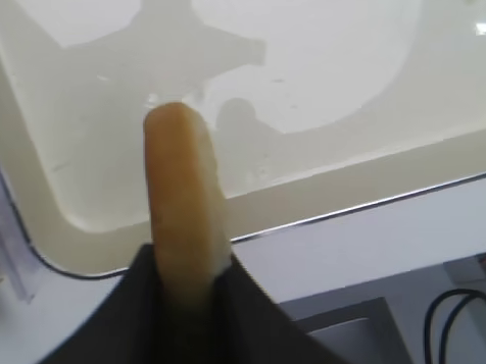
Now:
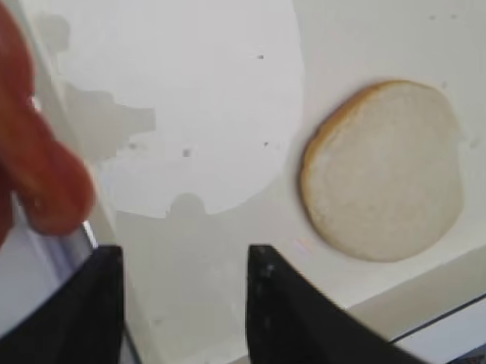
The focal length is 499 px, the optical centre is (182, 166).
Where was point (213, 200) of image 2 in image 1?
[113, 38]
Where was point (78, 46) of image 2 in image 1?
out of view
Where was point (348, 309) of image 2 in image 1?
[281, 185]
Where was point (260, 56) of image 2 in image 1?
out of view
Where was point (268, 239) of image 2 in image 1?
[181, 91]
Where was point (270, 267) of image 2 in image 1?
on the gripper
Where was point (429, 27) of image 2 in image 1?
out of view
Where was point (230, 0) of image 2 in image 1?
out of view
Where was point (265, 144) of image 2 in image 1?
out of view
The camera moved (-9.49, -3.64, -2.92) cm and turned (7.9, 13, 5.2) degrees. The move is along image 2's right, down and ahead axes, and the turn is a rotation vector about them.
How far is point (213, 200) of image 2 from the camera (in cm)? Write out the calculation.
In image 1: (113, 38)
Lens distortion: small
With the camera's turn undone = (113, 38) rotated by (-7.9, -13, -5.2) degrees = (-14, 116)
Shift in x = -14 − 213 = -227 px
Pixels from centre = -14 − 182 = -196 px
Depth = (focal length × move right − pixels from centre × move ahead) ÷ shift = (499 × (-9.49) − (-196) × (-2.92)) ÷ (-227) = (-4735.51 − 572.32) ÷ (-227) = -5307.83 ÷ (-227) = 23.4 cm
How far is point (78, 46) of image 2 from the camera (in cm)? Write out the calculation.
In image 1: out of view, so can't triangulate
Depth by eye ≈ 19.9 cm
